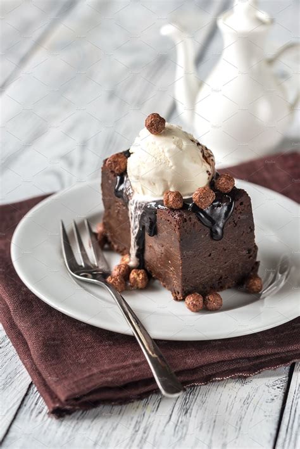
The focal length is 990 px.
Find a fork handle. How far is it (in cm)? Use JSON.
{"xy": [149, 348], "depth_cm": 50.7}
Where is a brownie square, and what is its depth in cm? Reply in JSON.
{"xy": [187, 244], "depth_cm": 55.6}
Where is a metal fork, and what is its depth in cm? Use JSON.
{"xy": [135, 325], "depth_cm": 52.3}
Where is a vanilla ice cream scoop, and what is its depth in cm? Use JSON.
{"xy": [168, 163], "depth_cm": 56.3}
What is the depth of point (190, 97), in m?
0.739
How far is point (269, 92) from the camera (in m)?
0.727
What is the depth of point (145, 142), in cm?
57.1
